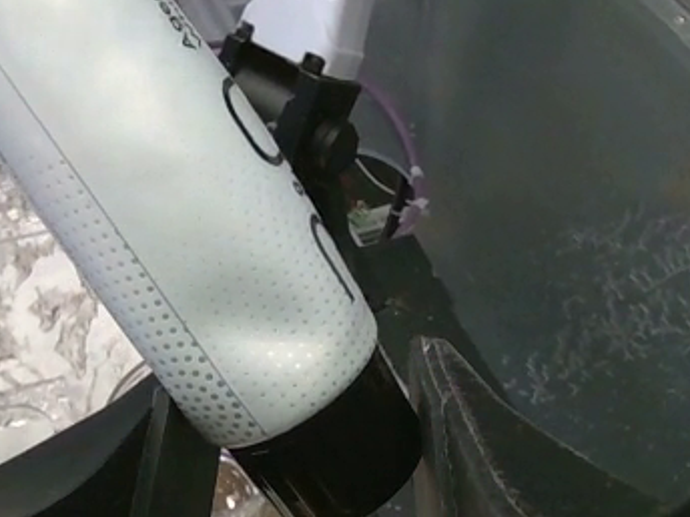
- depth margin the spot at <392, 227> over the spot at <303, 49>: 0.137 meters
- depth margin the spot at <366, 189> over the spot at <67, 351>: 0.104 meters
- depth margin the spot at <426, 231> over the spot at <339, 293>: 0.468 meters
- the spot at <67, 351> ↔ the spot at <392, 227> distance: 0.237 meters
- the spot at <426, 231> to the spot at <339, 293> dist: 0.473 meters
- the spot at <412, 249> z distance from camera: 0.564 meters
